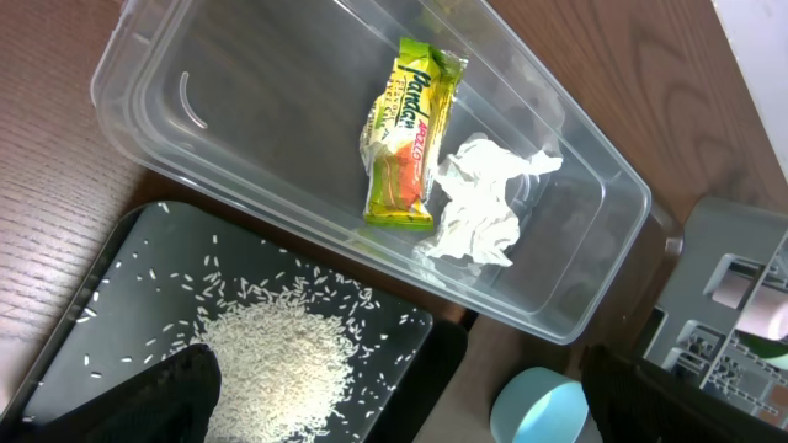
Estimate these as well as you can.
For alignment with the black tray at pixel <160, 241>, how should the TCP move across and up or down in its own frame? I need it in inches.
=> 5.5 inches to the left, then 1.7 inches down.
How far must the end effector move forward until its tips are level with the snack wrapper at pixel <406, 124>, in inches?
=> About 7.1 inches.
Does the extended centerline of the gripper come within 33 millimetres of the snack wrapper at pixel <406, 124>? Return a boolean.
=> True
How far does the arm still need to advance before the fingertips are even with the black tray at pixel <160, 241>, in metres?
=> About 0.137 metres.
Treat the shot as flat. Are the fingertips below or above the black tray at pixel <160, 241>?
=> Below.
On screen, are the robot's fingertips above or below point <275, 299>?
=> Below.
